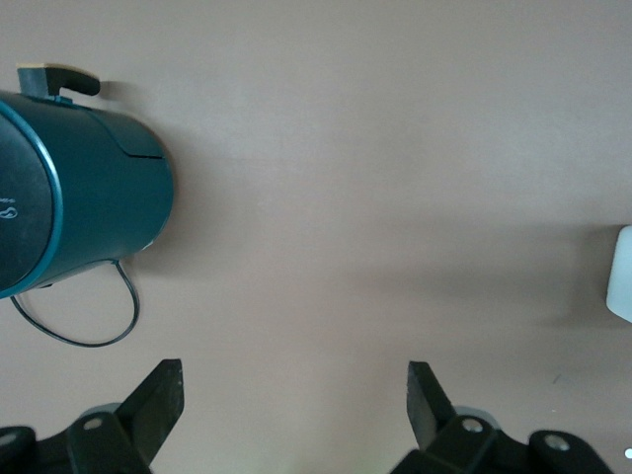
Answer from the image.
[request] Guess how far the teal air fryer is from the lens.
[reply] Approximately 39.9 cm.
